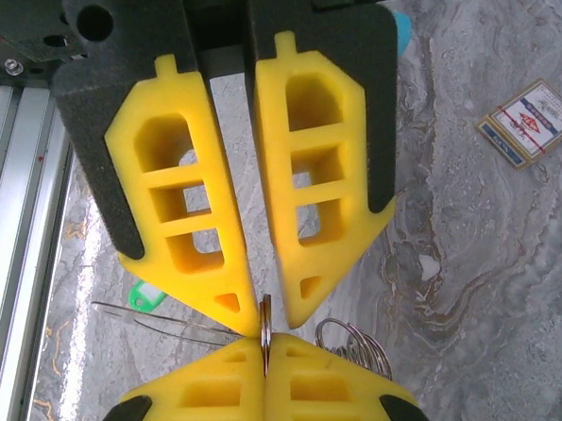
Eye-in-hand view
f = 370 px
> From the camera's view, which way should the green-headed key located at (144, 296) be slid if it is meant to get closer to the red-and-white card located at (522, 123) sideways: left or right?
right
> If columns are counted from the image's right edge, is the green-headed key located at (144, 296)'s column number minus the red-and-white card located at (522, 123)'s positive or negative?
positive
